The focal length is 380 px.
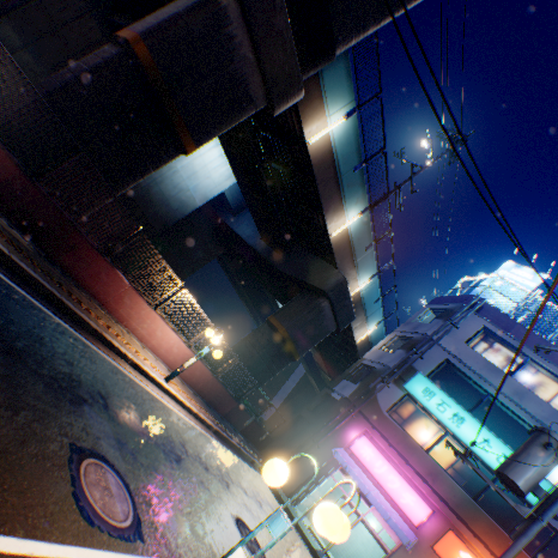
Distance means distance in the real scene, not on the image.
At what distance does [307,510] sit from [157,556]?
8.98 feet

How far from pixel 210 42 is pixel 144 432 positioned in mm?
10083

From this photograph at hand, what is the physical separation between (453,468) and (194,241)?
838 inches

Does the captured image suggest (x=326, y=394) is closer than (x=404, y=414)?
No

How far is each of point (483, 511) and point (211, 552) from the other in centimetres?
1498

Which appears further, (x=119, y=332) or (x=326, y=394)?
(x=326, y=394)

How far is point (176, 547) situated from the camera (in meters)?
5.59

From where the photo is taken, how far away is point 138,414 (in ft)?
26.9

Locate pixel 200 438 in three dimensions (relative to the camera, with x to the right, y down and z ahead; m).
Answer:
(-2.48, 5.11, 11.85)

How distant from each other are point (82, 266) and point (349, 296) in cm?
1437

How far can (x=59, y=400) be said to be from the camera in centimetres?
556

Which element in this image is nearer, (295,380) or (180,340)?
(180,340)

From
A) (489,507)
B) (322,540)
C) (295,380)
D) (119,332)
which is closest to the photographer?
(119,332)

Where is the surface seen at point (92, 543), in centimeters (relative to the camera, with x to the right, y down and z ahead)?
(-204, 290, 401)

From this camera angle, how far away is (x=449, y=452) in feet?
61.1

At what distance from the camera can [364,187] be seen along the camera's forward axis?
1849cm

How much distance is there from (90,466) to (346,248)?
55.4ft

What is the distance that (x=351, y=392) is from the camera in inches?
851

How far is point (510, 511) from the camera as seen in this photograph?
16.5 m

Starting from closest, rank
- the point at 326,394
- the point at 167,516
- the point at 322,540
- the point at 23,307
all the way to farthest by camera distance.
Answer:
the point at 167,516, the point at 23,307, the point at 322,540, the point at 326,394

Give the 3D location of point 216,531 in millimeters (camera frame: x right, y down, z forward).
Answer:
(-1281, 5178, 7524)

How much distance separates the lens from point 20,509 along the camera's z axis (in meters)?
3.47

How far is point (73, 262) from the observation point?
10054 mm
